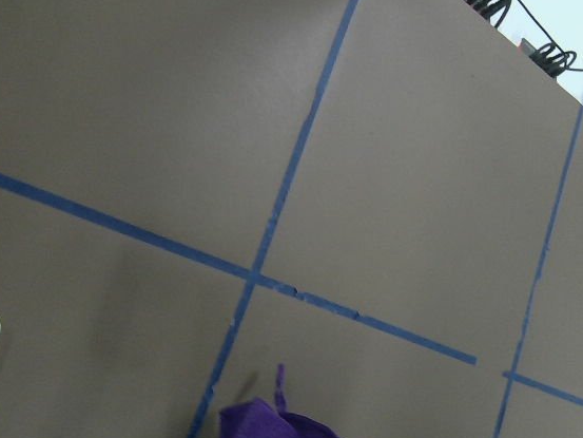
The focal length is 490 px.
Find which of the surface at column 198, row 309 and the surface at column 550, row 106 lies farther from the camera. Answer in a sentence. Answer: Of the surface at column 198, row 309 and the surface at column 550, row 106, the one sitting further away is the surface at column 550, row 106.
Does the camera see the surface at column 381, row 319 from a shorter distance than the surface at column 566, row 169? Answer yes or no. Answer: yes
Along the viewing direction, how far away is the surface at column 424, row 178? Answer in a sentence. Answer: Seen from the camera, the surface at column 424, row 178 lies at a depth of 55.7cm.
